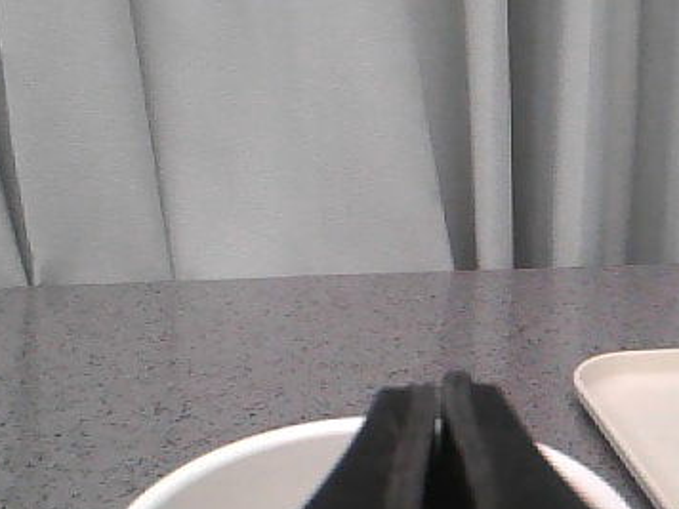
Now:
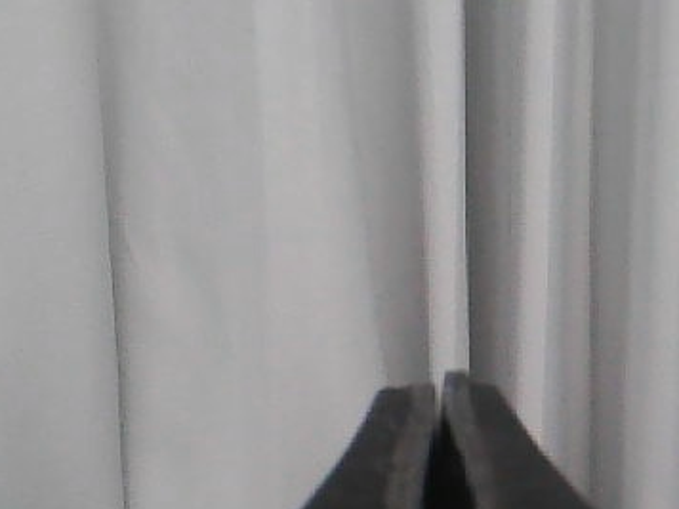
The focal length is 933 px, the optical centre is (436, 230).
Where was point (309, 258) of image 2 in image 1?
out of view
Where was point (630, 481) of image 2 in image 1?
[675, 183]
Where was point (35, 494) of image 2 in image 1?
[69, 192]
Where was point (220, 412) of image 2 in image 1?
[250, 112]
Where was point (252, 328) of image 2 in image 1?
[278, 22]
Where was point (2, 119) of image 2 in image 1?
out of view
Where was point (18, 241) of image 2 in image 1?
out of view
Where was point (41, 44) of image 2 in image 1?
out of view
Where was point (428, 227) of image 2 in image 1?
out of view
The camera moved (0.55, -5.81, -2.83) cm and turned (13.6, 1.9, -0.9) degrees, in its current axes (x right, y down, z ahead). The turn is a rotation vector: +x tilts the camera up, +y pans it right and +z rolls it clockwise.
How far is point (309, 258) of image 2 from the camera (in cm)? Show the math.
In image 1: out of view, so can't triangulate
Depth by eye ≈ 64.4 cm
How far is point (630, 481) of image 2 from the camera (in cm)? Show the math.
In image 1: (675, 183)
Lens distortion: small
Without the rotation = (675, 183) rotated by (-13.6, -1.9, 0.9) degrees = (645, 410)
Shift in y = 410 − 481 = -71 px
Pixels from centre = 410 − 230 = 180 px
Depth = (focal length × move down − pixels from centre × move ahead) / shift = (933 × (-5.81) − 180 × (-2.83)) / (-71) = (-5420.73 − (-509.4)) / (-71) = -4911.33 / (-71) = 69.2 cm
